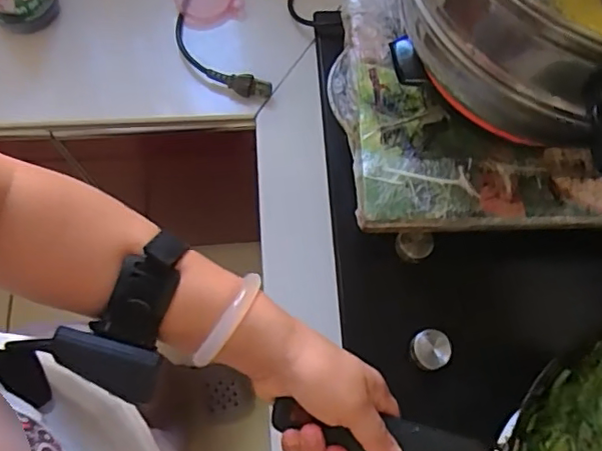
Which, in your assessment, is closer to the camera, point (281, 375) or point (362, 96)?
point (281, 375)

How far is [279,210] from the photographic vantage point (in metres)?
0.804

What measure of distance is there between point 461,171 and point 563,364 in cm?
19.7

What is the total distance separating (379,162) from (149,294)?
11.03 inches

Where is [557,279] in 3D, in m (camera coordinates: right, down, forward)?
(0.326, 0.065, 0.720)

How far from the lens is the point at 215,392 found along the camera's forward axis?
125.4 cm

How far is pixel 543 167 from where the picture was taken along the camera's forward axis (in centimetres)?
57.3

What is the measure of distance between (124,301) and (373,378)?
0.578ft

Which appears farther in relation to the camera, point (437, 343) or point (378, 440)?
point (437, 343)

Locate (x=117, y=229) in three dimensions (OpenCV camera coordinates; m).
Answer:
(-0.116, 0.001, 0.366)

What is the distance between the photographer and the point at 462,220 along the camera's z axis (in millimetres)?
553

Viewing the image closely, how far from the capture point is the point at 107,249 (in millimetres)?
363

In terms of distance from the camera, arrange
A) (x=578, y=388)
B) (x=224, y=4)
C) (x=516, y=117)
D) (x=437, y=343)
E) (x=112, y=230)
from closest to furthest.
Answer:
(x=112, y=230) → (x=516, y=117) → (x=578, y=388) → (x=437, y=343) → (x=224, y=4)

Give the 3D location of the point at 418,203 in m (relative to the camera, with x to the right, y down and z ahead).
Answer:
(0.115, -0.024, 0.549)

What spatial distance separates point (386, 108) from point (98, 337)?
35.4cm

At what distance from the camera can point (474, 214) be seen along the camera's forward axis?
1.808 feet

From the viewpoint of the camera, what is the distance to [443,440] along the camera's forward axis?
0.427 meters

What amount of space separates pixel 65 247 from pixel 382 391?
236 mm

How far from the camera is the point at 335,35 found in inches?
27.42

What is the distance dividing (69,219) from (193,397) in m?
0.976

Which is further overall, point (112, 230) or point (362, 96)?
point (362, 96)

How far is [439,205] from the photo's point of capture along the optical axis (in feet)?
1.809

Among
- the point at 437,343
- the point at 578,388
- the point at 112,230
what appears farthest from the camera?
the point at 437,343
